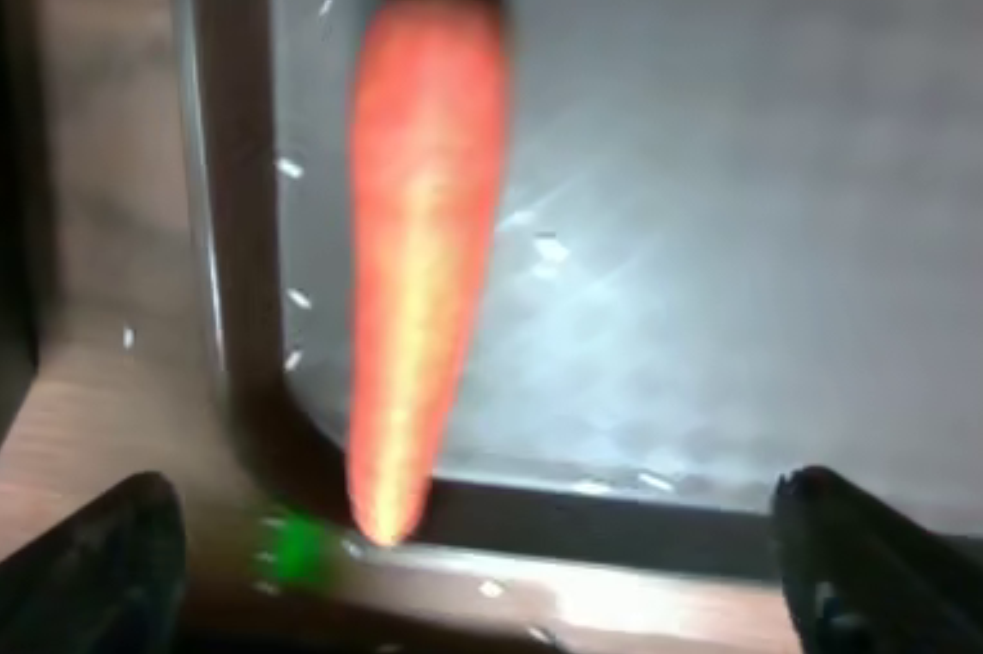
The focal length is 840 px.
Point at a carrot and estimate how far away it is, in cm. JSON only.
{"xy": [431, 99], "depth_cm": 15.3}
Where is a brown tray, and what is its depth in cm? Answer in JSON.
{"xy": [899, 230], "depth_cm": 18.0}
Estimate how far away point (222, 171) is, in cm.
18.4
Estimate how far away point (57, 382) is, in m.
0.219
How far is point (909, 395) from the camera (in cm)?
20.0
